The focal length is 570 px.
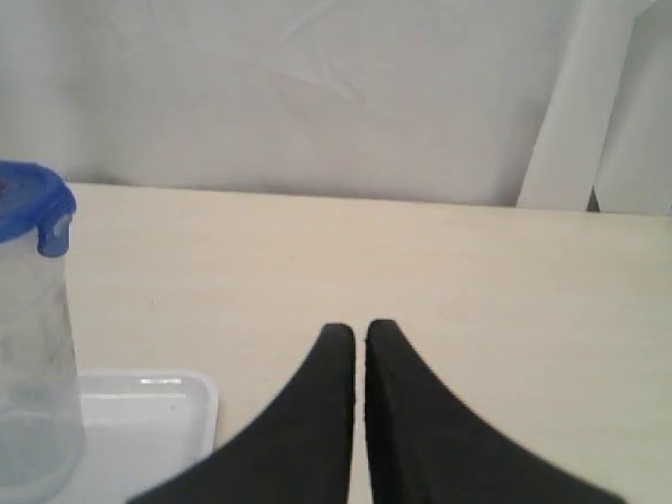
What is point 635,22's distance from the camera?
658 mm

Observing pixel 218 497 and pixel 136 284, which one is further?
pixel 136 284

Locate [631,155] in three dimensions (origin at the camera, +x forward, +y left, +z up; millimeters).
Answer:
(747, -389, 127)

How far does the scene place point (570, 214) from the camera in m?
0.775

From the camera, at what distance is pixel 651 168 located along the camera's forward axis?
75.8 centimetres

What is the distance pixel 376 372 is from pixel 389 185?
0.681 meters

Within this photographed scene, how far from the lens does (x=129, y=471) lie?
350 millimetres

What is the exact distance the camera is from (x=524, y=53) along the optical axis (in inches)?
26.35

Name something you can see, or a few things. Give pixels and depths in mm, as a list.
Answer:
- tray [157, 410]: 395 mm

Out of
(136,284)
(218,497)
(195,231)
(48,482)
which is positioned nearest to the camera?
(218,497)

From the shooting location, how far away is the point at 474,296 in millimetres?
561

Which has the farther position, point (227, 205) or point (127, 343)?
point (227, 205)

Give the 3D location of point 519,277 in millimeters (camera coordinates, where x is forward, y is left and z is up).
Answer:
(604, -195, -27)

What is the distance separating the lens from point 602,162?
75.1cm

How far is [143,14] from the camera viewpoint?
640 millimetres

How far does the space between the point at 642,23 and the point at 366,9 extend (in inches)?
12.70

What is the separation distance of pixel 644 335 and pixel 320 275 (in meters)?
0.307

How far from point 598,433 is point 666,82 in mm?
492
